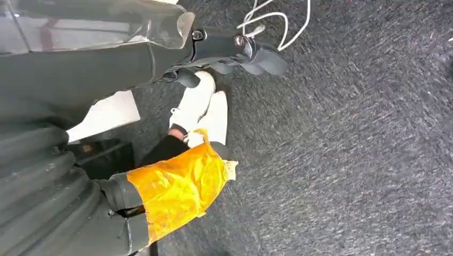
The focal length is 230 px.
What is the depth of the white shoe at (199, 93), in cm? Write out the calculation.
True span ≈ 19.5 cm
Opposite edges: (179, 125), (211, 76)
Span in the image = √((211 − 179)² + (125 − 76)²) = 59 px
Depth = focal length × true span / span in the image = 230 × 19.5 / 59 = 76.0 cm
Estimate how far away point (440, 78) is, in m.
0.468
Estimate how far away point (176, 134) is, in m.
0.684
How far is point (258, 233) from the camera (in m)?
0.705
